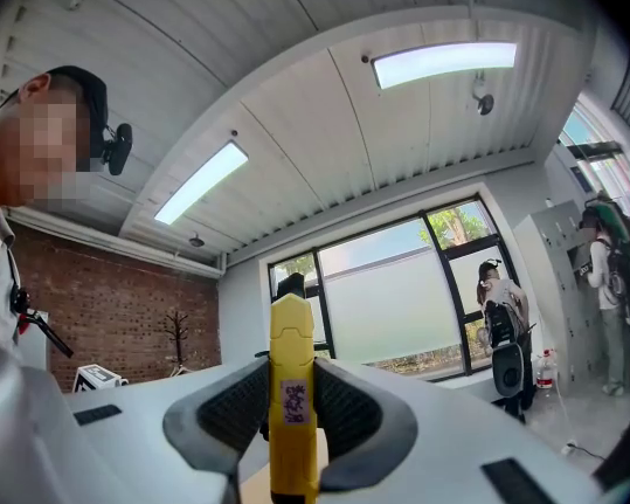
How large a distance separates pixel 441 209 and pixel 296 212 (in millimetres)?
2101

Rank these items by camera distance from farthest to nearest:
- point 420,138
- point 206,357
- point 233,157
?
point 206,357 > point 420,138 > point 233,157

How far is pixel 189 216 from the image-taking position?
2087 millimetres

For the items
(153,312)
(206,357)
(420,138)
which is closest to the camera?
(420,138)

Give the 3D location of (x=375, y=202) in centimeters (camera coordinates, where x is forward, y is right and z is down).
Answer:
(236.5, 81.7, -66.2)

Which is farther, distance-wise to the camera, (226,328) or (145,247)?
(226,328)

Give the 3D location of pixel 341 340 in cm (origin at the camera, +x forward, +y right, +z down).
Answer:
(236.4, 41.0, 125.6)

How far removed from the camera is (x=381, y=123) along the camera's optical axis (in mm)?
1533

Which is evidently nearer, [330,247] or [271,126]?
[271,126]

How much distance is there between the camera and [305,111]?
52.48 inches

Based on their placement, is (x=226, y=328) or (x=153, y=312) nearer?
(x=153, y=312)

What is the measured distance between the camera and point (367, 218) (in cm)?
245.3

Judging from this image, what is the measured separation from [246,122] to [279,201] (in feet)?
3.64

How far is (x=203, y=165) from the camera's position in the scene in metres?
1.17

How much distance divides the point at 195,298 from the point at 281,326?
3.50 metres

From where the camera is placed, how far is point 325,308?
8.432 ft

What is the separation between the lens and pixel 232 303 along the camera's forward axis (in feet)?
9.94

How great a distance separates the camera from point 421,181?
7.206ft

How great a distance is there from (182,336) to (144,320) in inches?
27.27

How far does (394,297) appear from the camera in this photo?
2311 millimetres

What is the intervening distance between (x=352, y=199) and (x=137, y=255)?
10.771ft

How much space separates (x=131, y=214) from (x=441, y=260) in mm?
3909

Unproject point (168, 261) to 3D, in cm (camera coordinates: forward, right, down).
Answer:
(226.2, -228.3, 9.1)
